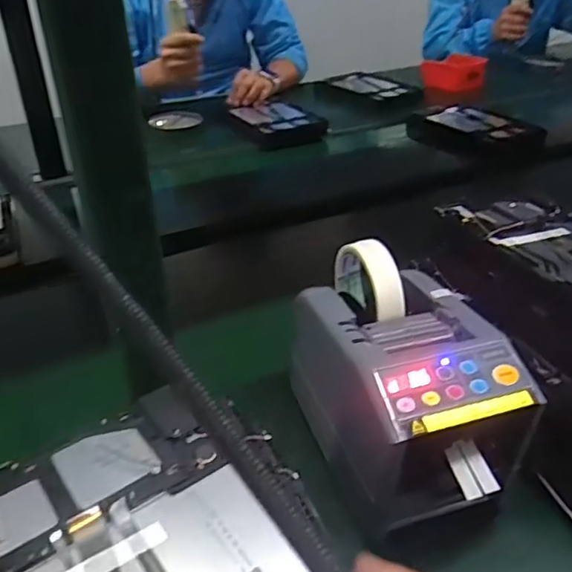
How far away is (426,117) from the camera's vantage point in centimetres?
127.1

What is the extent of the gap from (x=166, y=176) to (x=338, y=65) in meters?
0.971

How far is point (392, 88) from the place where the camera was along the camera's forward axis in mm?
1417

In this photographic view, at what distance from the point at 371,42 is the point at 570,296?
5.834 ft

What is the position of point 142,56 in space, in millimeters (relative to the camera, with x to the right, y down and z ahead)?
(-348, -555, 1401)

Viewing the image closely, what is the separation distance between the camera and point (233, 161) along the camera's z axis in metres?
1.469

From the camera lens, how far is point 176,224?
1521 millimetres

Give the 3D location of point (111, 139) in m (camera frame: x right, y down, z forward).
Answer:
(-0.105, -0.088, 0.347)

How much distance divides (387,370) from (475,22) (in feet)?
5.444

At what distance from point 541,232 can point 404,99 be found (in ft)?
3.169

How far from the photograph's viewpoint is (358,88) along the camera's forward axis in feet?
4.770

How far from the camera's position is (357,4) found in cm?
198.9

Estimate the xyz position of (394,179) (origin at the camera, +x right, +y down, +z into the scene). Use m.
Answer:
(0.258, -0.252, 1.370)

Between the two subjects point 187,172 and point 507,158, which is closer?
point 507,158

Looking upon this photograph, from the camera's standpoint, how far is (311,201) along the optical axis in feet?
4.873

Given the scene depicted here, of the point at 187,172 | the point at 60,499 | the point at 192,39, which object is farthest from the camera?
the point at 187,172

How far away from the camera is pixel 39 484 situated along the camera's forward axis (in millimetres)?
272

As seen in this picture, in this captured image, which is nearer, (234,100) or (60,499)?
(60,499)

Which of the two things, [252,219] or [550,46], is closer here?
[252,219]

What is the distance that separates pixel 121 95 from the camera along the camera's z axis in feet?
1.120

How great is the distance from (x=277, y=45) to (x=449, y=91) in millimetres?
473

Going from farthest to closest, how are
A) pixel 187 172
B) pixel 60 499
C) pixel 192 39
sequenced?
pixel 187 172 > pixel 192 39 > pixel 60 499

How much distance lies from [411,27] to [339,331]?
1.730m
